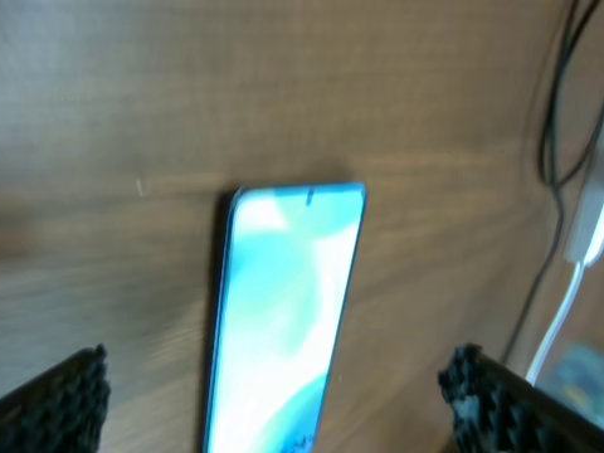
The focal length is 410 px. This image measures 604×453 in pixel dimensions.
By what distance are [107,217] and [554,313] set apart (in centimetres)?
66.1

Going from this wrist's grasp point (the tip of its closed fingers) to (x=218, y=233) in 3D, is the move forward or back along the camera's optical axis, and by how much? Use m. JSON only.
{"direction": "forward", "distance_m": 0.047}

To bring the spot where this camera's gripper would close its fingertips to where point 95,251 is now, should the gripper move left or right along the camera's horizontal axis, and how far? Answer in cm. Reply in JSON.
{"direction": "left", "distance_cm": 4.9}

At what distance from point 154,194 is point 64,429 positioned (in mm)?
68

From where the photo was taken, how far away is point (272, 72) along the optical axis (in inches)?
5.38

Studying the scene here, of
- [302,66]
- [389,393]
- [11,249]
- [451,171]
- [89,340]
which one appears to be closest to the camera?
[11,249]

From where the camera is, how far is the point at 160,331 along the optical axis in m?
0.137

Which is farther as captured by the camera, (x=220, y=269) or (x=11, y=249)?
(x=220, y=269)

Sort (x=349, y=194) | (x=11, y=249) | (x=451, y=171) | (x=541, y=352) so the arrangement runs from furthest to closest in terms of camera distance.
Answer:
(x=541, y=352)
(x=451, y=171)
(x=349, y=194)
(x=11, y=249)

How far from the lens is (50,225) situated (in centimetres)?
10.1

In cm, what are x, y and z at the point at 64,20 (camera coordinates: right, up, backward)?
(-5.5, 4.8, -9.0)

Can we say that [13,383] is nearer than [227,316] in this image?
Yes

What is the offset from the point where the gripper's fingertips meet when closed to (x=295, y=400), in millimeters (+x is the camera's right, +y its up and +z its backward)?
(6, -52, -106)

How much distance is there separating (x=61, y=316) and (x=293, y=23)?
0.118m

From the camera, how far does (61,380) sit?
0.238 feet

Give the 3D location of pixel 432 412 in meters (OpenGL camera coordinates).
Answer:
(0.117, -0.169, -0.383)

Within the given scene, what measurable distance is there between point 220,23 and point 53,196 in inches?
2.69

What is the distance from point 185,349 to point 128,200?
6.3 cm

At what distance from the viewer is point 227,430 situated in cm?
17.3

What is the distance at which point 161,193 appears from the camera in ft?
0.398

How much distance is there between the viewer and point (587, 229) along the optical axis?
519 mm

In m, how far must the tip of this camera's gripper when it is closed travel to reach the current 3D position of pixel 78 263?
0.060

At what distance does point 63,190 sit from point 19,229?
14 millimetres

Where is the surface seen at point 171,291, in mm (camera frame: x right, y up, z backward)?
(-44, -22, -135)

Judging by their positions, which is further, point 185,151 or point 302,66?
point 302,66

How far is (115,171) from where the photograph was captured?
109mm

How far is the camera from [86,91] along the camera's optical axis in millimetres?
98
